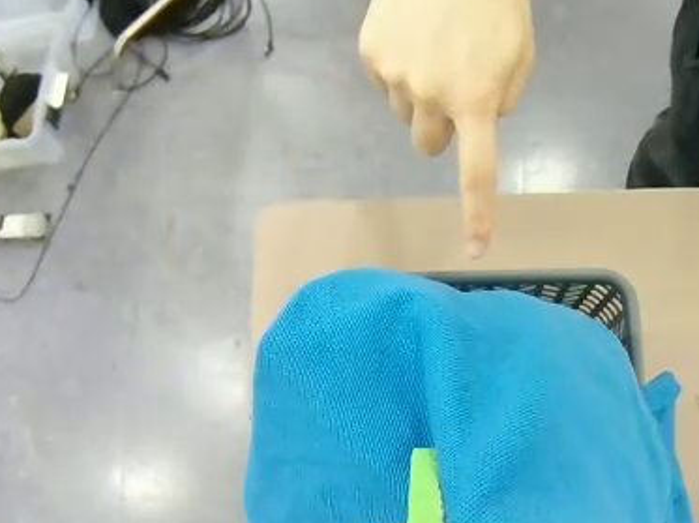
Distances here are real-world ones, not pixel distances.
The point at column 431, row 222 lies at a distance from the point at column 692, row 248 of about 0.23 m.
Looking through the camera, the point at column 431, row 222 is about 0.57 m away.
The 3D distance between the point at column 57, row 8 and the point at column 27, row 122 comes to 0.42 m.
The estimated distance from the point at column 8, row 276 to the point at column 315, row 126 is 0.89 m.
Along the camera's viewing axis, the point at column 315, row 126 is 1.59 m out.
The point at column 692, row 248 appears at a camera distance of 0.53 m.
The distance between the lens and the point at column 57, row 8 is 1.84 m.
